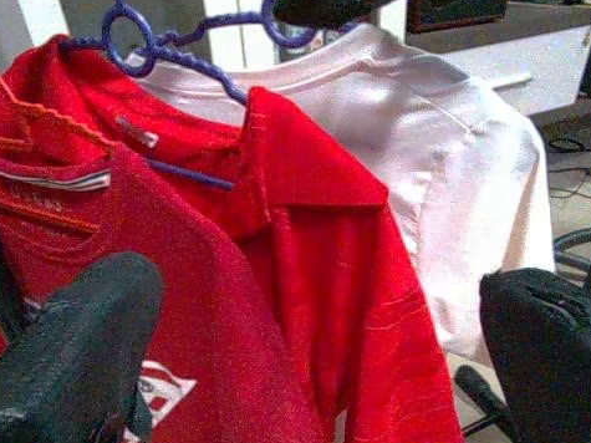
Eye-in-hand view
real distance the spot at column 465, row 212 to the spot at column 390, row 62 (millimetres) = 108
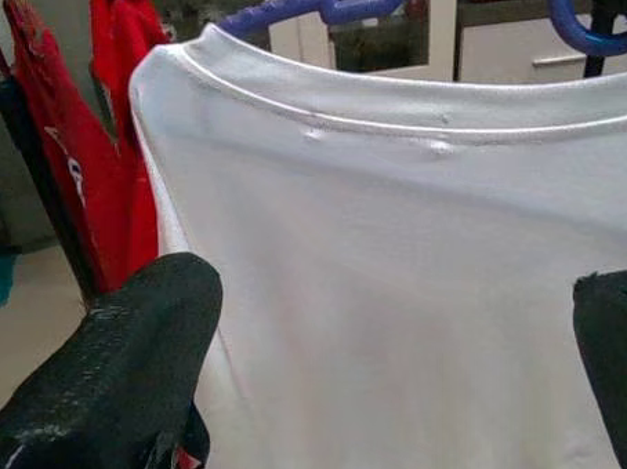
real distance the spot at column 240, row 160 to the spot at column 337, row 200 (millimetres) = 55
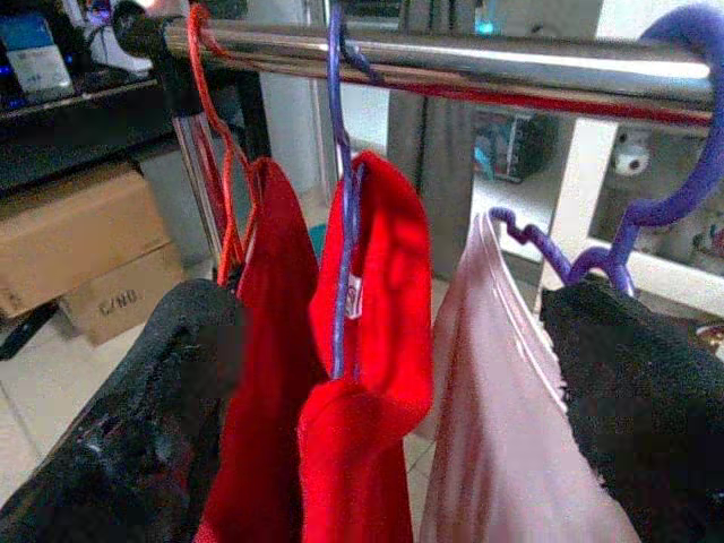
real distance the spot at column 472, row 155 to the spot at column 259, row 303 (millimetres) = 915
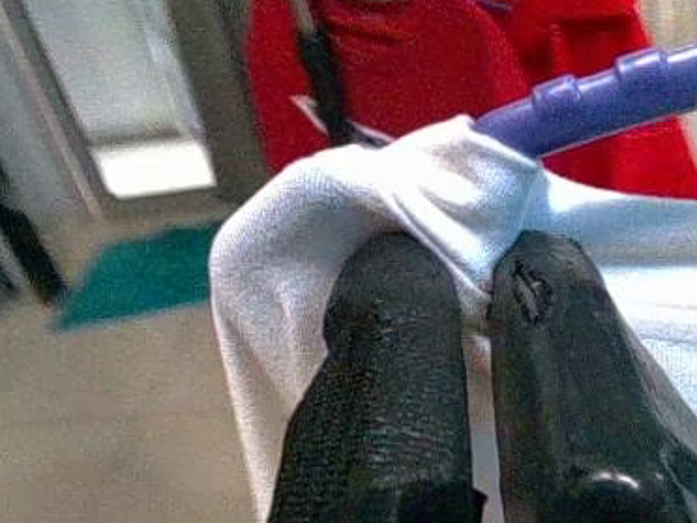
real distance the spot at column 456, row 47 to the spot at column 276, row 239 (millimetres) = 442
